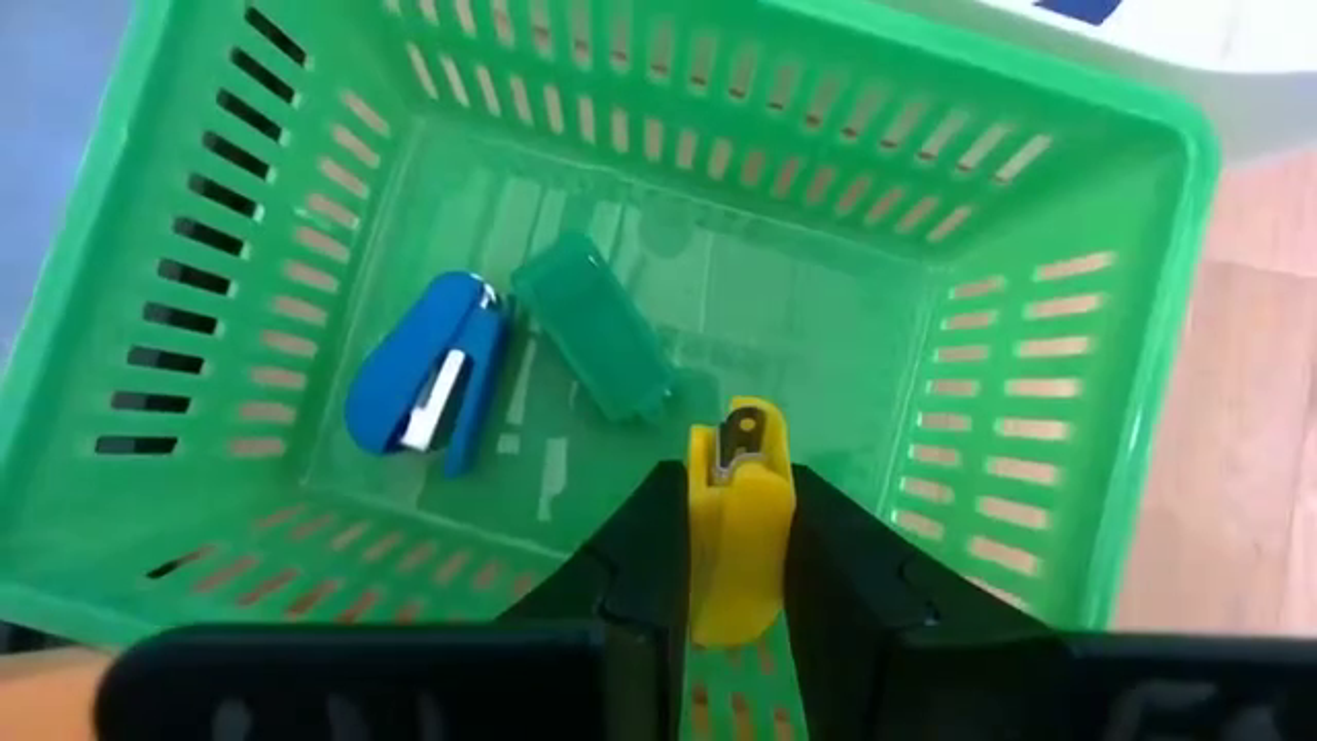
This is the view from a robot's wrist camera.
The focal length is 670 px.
Question: If the little yellow stapler seen at (735, 521) were slid to the green basket seen at (1081, 350), which way would it move in the image, down or up?
Answer: up

Question: width of the green stapler seen at (593, 334) less than 0.04 meters?
Answer: yep

Question: Holding the camera still, in which sideways direction must the green basket seen at (1081, 350) be moved to be centred in the image?
Answer: left

Question: Which horizontal direction must the blue stapler seen at (426, 381) itself travel to be centred in the picture?
Answer: right

Question: hey, quick one: if someone slid the green stapler seen at (593, 334) over to the little yellow stapler seen at (735, 521), would it be getting closer to the camera or farther from it?
Answer: closer

Question: Is the little yellow stapler seen at (735, 521) on the right-hand or left-hand side of the green basket seen at (1081, 350) in this picture?
Answer: left

Question: The green stapler seen at (593, 334): which way does the green basket seen at (1081, 350) have to move to get there, right or left?
Answer: left

Question: is the little yellow stapler seen at (735, 521) down or up from the green stapler seen at (593, 334) in the photo? one word answer
Answer: down

